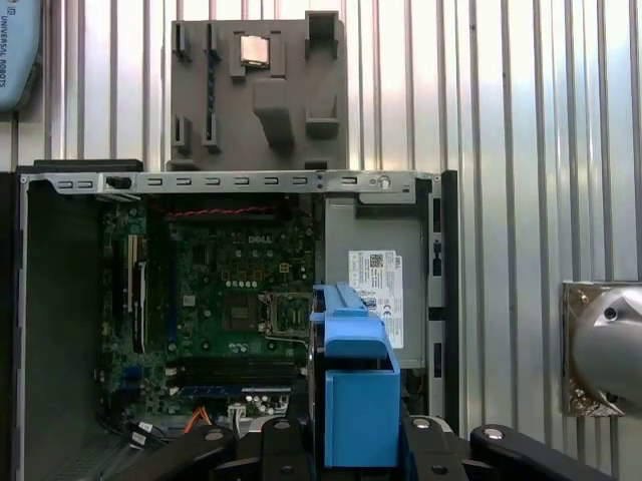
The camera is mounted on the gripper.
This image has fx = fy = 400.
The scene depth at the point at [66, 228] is 394 millimetres.
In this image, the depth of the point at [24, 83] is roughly 448 millimetres.
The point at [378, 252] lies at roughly 317 millimetres from the camera.
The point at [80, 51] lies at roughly 480 millimetres from the camera.
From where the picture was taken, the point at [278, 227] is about 458 millimetres away.
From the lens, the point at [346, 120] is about 480 millimetres away.
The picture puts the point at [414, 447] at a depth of 100 millimetres.
